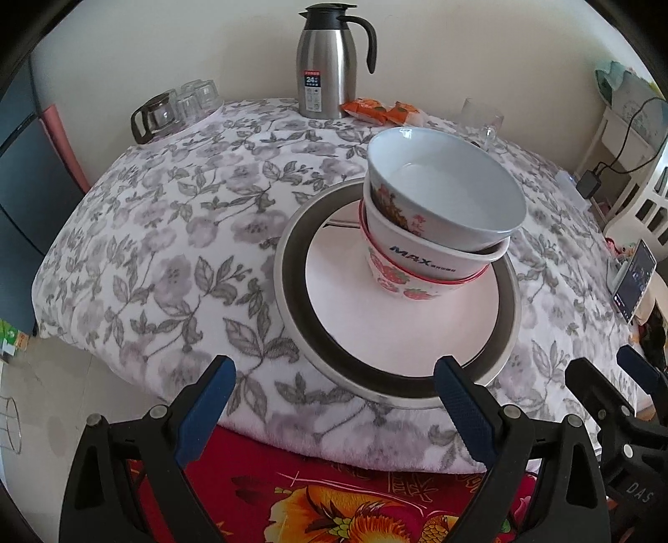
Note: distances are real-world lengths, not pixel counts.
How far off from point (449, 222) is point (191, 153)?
0.520 m

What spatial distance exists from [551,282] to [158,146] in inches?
33.14

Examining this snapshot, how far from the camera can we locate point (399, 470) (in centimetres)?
18.5

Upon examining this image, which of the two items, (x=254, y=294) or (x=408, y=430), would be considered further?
(x=254, y=294)

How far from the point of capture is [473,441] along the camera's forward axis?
6.8 centimetres

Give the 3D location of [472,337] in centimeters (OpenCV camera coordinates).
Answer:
(11.8, 4.2, 19.0)

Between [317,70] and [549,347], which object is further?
[317,70]

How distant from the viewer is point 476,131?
34.5 cm

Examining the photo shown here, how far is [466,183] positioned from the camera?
170mm

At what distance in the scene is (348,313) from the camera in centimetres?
20.7

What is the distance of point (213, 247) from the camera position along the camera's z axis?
298mm

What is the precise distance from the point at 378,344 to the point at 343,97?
1.628ft

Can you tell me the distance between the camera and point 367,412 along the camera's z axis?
0.208 meters

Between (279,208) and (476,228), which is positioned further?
(279,208)

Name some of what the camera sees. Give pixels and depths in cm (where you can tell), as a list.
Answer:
- pink plate (375, 309): 21.8 cm
- dark-rimmed plate (288, 267): 20.7 cm
- steel thermos jug (329, 62)

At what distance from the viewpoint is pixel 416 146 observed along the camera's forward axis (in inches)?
6.79

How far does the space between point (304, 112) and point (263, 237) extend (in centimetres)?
36.1

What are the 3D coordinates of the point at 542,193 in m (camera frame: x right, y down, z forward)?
(0.434, -0.194, 0.371)
